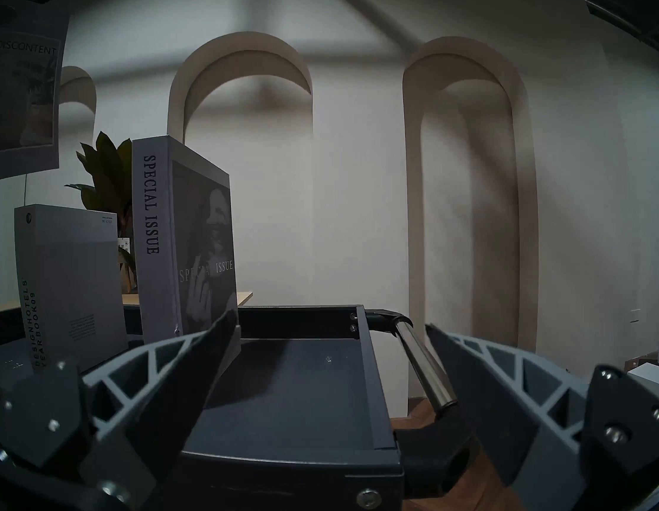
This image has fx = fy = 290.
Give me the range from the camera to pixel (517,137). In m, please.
The depth is 1.66 m.
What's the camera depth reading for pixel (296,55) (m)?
Around 1.51 m.
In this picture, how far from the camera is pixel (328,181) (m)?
Somewhere near 1.50 m.
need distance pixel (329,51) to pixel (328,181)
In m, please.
I'd say 0.73 m.
